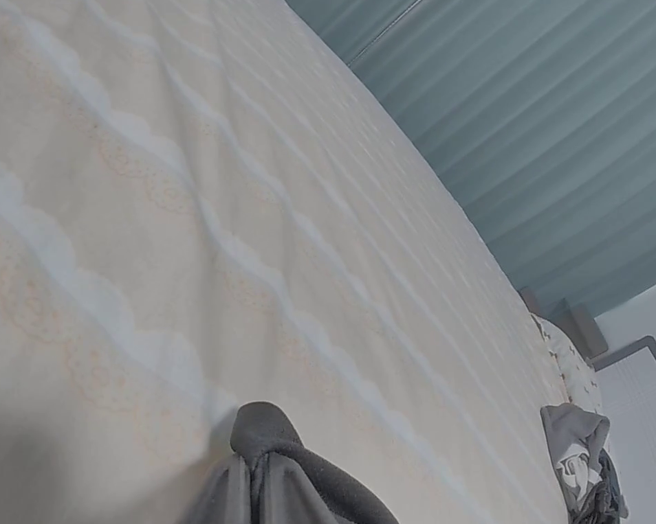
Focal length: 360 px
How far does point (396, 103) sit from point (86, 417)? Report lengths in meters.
1.55 meters
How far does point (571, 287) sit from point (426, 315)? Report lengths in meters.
1.77 meters
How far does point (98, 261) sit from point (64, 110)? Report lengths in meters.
0.08 meters
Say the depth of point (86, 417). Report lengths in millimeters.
75 millimeters
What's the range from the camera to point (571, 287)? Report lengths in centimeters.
168 centimeters
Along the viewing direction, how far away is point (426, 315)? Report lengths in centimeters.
34 centimeters
